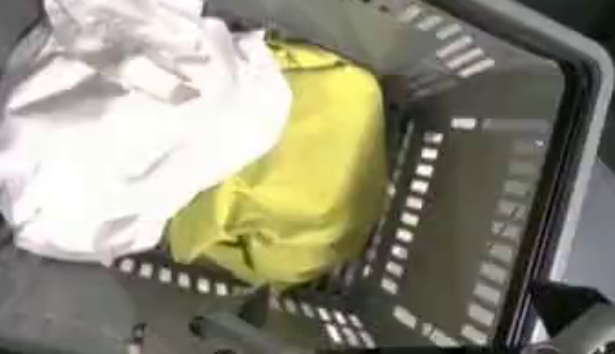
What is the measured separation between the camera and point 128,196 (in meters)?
0.337

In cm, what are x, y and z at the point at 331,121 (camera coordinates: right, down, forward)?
(1.6, -3.5, 37.5)

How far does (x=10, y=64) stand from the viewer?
1.096 ft

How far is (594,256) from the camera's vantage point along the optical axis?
473 millimetres

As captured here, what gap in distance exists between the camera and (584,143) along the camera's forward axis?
285 mm

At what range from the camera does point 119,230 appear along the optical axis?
34.2cm

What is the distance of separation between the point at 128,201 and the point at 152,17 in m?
0.100

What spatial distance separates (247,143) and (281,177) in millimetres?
35

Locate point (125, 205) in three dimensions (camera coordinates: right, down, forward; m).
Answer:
(-0.097, 0.015, 0.338)

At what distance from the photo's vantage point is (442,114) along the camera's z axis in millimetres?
394

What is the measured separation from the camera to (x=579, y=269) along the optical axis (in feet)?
1.545

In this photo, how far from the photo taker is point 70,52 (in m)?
0.327

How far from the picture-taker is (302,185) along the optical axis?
1.234 feet

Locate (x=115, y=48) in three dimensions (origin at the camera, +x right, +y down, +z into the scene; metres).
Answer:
(-0.100, -0.068, 0.327)
